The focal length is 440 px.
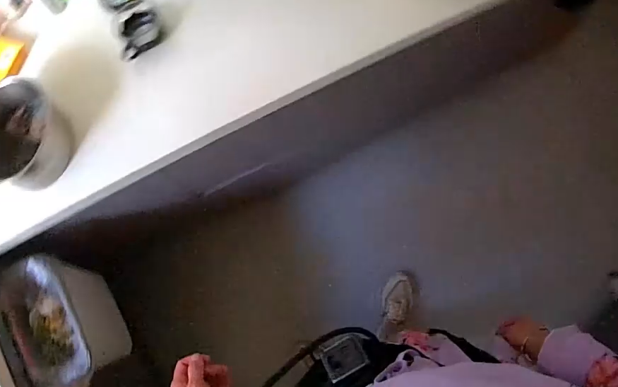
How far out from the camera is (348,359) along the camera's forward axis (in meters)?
0.49

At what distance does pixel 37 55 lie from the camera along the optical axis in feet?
2.26

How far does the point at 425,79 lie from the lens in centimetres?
132.9

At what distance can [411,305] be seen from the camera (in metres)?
1.38

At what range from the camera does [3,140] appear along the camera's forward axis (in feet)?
2.00

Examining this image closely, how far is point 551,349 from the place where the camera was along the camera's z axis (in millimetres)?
339
